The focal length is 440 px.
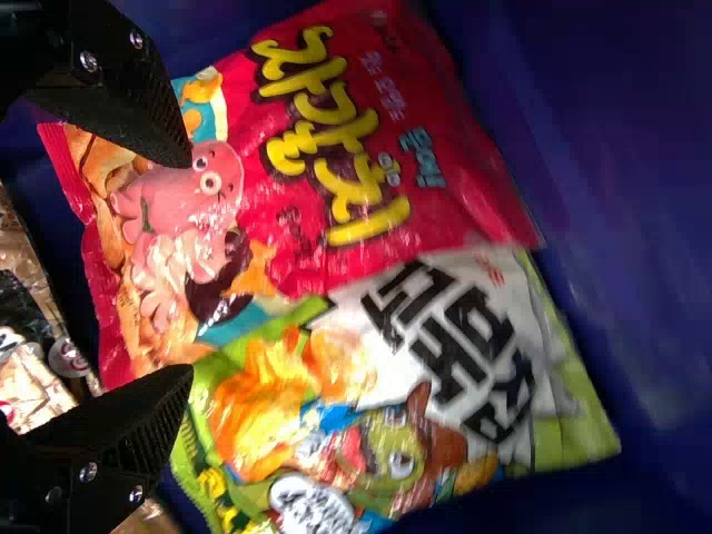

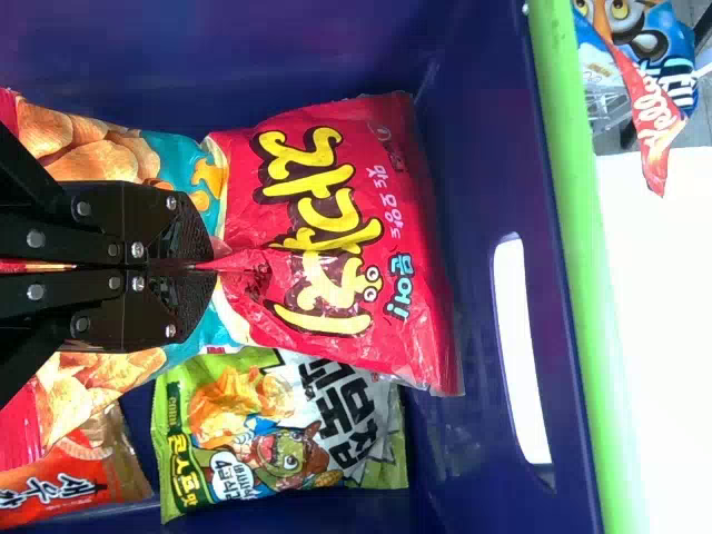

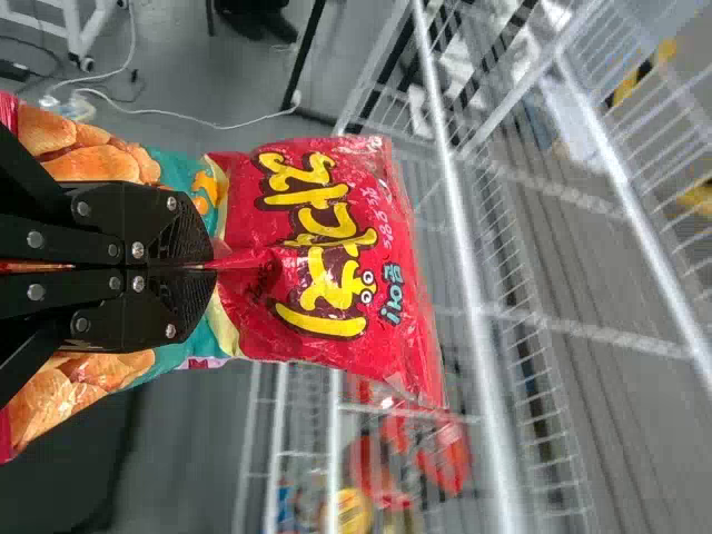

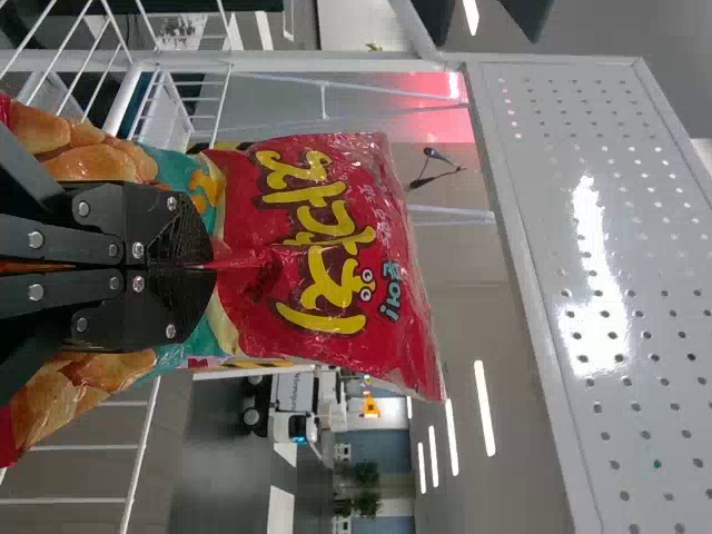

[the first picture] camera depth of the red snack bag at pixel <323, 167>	206 millimetres
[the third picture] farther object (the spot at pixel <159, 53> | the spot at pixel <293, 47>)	the spot at pixel <293, 47>
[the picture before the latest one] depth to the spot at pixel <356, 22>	2312 millimetres
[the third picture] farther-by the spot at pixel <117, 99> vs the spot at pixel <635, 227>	990 millimetres
